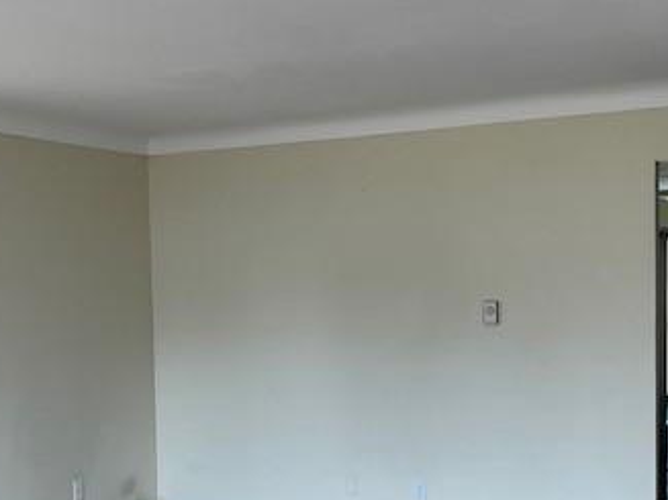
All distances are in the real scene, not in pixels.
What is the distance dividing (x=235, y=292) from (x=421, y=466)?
1.51 m

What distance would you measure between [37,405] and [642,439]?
3078mm

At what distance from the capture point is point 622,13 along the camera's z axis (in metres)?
3.26

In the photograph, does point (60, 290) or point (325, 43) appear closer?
point (325, 43)

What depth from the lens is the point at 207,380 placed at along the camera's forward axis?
5.81 m

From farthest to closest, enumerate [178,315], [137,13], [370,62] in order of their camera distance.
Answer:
[178,315], [370,62], [137,13]

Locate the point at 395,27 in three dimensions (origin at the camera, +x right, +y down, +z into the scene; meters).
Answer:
(0.20, -0.75, 3.36)

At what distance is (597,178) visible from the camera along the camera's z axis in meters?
4.85

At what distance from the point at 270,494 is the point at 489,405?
146 cm

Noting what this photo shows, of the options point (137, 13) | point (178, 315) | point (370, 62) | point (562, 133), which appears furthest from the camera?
point (178, 315)

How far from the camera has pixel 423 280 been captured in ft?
17.2

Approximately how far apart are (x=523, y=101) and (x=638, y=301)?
1.12 metres

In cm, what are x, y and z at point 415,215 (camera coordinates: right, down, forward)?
(44, -18, 527)

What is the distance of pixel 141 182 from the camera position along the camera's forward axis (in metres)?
5.93

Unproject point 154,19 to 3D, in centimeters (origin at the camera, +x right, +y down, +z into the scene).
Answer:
(-58, -74, 315)

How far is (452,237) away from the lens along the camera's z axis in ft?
17.0

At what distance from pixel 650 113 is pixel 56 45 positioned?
9.21 feet

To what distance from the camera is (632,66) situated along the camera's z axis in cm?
414

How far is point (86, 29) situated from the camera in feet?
10.6

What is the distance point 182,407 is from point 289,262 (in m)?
1.16

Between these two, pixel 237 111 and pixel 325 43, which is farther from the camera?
pixel 237 111

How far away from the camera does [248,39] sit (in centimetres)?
346

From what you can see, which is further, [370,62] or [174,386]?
[174,386]
